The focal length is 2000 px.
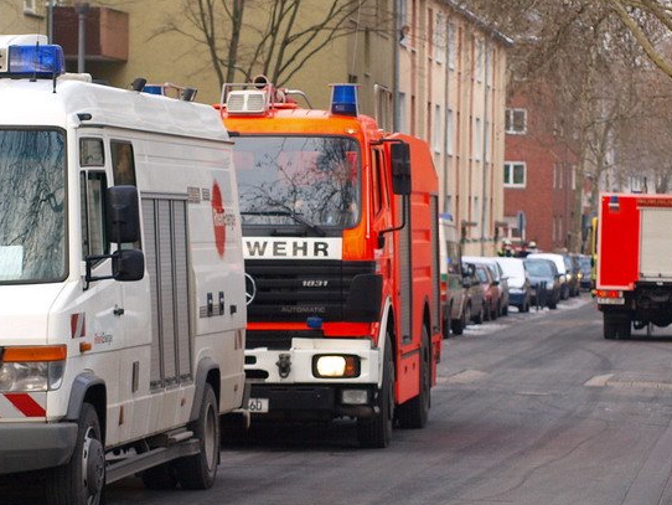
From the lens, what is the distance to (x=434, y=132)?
241 ft

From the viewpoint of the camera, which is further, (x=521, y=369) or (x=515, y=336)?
(x=515, y=336)

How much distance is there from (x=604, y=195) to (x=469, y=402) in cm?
1894

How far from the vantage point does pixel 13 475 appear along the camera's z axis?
1196 cm

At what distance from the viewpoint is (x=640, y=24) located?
131ft

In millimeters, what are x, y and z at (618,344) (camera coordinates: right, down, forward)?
(5933, 1930, 41944)

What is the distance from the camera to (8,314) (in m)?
11.7

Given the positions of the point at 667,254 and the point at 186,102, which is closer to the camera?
the point at 186,102

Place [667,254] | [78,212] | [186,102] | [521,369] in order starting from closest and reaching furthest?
1. [78,212]
2. [186,102]
3. [521,369]
4. [667,254]

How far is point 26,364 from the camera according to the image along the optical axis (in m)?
11.7

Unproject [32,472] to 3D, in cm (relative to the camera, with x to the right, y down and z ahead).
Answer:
(-184, 133, 1207)

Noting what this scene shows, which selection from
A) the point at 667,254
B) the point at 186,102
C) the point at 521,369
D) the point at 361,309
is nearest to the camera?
the point at 186,102

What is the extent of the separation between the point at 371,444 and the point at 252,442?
139cm

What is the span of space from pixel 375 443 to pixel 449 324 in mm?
26975

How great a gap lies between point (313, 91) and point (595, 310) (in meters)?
13.1

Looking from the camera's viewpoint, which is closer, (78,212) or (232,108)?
(78,212)

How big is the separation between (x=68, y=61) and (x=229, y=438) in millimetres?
34583

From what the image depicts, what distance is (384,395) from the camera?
18.4 metres

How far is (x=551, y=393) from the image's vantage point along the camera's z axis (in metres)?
26.6

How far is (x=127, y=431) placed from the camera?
13000 millimetres

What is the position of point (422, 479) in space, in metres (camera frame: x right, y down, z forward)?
(0.68, 1.78, 15.66)

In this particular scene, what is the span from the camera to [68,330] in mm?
11809

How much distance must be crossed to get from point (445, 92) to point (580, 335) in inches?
1136
